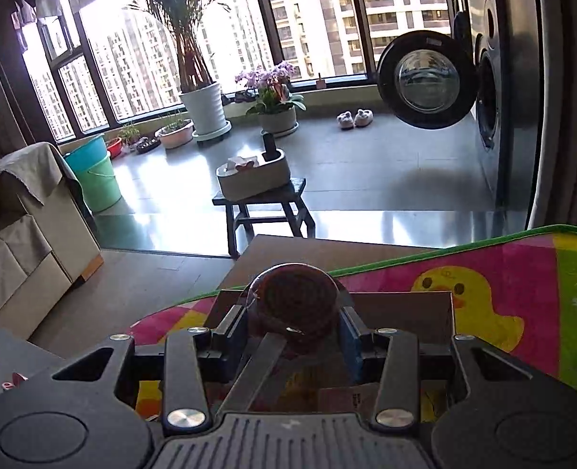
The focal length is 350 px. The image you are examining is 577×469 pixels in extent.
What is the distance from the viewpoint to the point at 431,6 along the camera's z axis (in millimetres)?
1920

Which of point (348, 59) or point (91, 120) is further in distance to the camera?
point (91, 120)

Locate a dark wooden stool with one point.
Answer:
[263,209]

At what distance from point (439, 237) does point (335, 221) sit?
435mm

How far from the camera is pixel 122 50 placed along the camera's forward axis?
9.276 ft

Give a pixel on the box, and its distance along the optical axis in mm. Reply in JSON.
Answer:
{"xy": [405, 314], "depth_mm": 257}

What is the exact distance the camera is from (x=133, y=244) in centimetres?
163.2

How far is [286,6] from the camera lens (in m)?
2.251

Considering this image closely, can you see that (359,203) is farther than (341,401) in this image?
Yes

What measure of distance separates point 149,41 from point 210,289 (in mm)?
2653

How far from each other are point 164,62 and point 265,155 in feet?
7.577

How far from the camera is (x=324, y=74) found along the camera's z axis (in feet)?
8.313

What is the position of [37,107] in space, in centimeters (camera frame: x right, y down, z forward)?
(-146.5, -73.4, 158.3)

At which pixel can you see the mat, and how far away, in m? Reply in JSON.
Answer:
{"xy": [524, 290], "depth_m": 0.299}

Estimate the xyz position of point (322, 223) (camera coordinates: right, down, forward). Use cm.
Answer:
(14.3, -4.8, 147.4)

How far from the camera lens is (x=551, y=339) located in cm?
24.5

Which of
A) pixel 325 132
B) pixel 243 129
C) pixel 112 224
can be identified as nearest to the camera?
pixel 112 224

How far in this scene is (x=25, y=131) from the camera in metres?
1.411

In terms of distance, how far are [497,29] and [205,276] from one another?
1.349 metres

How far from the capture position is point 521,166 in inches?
35.46

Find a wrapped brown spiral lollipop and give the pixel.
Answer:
[296,304]

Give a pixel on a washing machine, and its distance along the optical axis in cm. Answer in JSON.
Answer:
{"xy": [477, 99], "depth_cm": 147.9}
